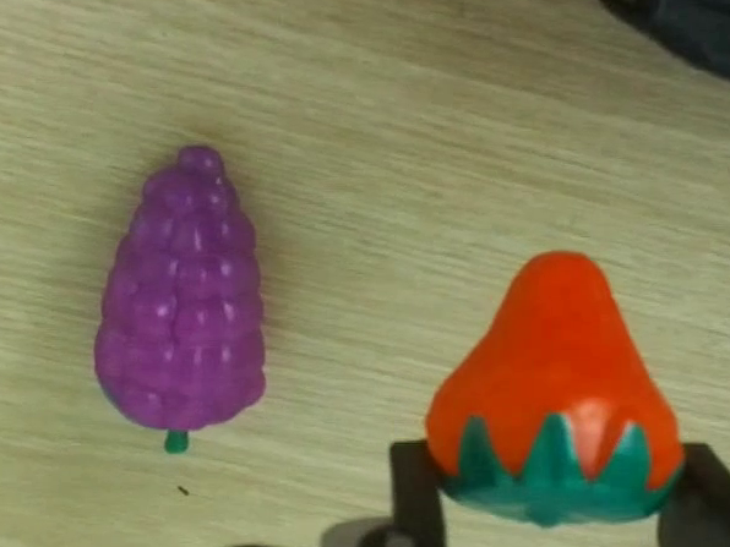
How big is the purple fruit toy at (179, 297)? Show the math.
Physical size ≈ 8.8 cm
Edge pixels: (179, 153), (179, 452)
Size in pixels = 452 - 153 = 299 px
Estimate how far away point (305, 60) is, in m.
0.229
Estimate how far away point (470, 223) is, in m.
0.248
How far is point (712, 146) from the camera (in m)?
0.232
